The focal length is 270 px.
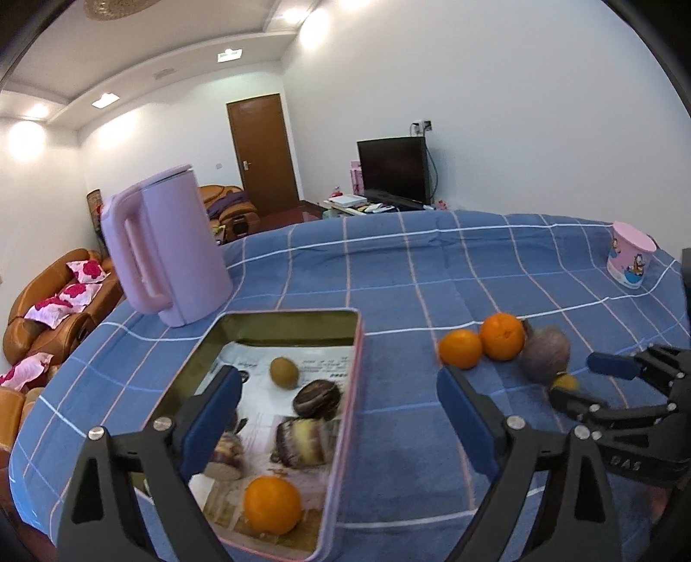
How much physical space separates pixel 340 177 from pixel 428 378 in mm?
2933

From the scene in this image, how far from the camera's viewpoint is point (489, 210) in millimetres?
1238

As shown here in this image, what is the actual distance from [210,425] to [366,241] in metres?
0.345

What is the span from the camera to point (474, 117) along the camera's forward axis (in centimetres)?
103.1

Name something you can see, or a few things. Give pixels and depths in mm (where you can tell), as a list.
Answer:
- pink cartoon cup [631,255]
- pink tin box [346,415]: 143 mm
- pink kettle [169,247]: 289 mm
- small green-brown fruit [284,372]: 218 mm

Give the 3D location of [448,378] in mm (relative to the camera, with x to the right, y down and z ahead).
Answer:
(45, 34, 98)

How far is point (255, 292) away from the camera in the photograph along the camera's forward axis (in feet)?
1.262

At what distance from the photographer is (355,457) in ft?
0.522

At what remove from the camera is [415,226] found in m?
0.381

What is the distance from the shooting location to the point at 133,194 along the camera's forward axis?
0.227m

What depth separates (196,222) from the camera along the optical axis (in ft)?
1.047

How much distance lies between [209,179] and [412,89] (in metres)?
3.308

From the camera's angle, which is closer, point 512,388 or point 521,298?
point 512,388

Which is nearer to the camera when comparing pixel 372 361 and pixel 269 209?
pixel 372 361

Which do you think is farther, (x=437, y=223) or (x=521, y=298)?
(x=437, y=223)

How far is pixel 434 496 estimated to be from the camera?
123mm

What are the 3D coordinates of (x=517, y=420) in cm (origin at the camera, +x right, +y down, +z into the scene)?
(5.9, 4.1, 6.5)

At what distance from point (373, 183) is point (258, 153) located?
267.6 cm
